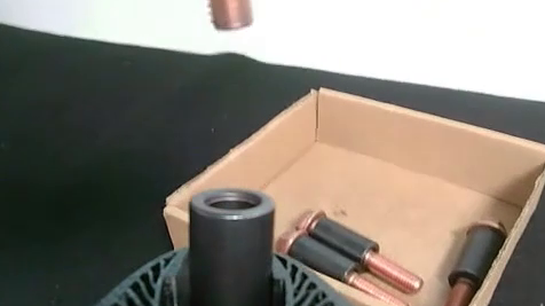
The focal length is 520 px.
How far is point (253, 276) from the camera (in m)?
0.119
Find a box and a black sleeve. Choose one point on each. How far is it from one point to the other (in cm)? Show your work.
Box: at (431, 165), depth: about 33.2 cm
Black sleeve: at (232, 241), depth: about 11.5 cm
Difference in the image plane: about 12.4 cm
Depth difference = 33.2 - 11.5 = 21.7 cm
Distance = sqrt(difference in the image plane^2 + depth difference^2) = sqrt(12.4^2 + 21.7^2) = 25.0 cm
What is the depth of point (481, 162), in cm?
30.4
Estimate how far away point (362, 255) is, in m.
0.274
